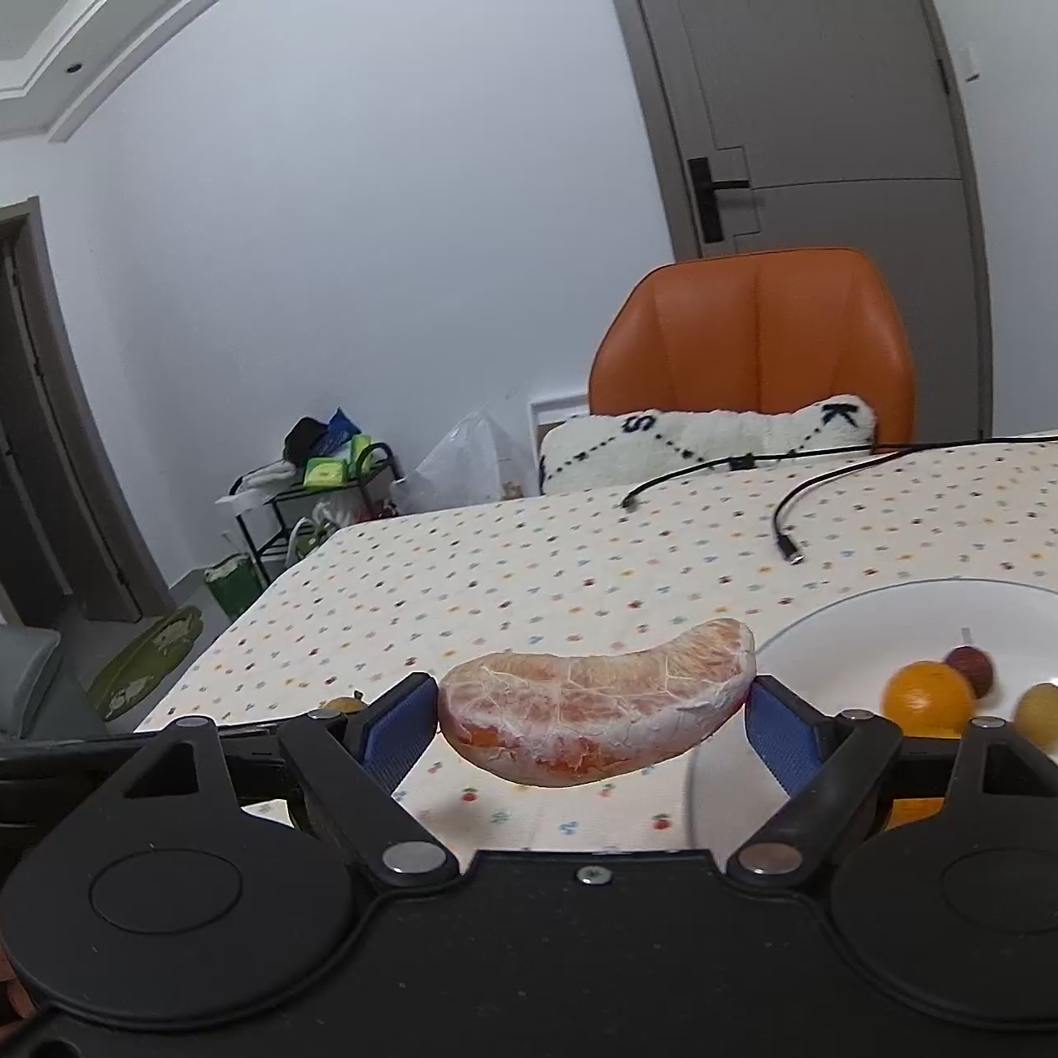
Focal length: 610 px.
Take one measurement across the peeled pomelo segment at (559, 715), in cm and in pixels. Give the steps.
Real size: about 6.6 cm
Edges: (443, 733), (749, 686)
Size in the image = sqrt((749 - 443)^2 + (733 - 686)^2) = 310 px
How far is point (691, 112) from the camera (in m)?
1.272
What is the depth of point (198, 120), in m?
1.407
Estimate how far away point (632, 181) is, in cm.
140.5
